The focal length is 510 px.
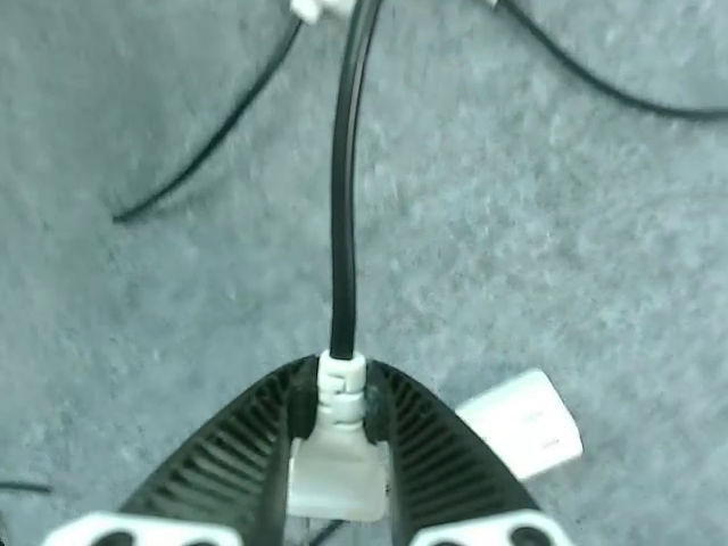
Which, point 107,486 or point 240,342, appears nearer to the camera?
point 240,342

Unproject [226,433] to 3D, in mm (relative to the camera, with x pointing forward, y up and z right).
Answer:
(94, -29, -28)

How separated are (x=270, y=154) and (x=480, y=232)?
0.09 m

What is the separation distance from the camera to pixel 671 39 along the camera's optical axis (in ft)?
0.52

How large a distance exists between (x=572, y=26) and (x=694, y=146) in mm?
55

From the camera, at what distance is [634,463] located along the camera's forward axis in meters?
0.20

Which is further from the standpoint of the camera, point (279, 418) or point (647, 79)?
point (647, 79)

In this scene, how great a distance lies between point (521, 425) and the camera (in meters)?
0.18

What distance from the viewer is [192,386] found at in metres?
0.24

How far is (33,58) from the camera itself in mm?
222

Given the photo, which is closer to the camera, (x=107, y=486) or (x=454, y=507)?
(x=454, y=507)

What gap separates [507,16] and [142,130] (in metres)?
0.15

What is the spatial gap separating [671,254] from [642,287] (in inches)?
0.57

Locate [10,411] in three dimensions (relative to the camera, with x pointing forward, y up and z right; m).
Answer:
(0.284, -0.076, -0.204)

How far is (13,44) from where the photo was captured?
0.732ft

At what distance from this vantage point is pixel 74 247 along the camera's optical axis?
0.24 metres

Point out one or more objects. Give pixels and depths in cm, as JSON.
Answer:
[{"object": "white two-prong plug", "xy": [332, 466], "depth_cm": 11.1}, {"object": "white block", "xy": [526, 424], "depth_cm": 18.5}, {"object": "grey carpet", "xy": [592, 228], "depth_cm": 17.9}]

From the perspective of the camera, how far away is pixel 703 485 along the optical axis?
0.629 feet
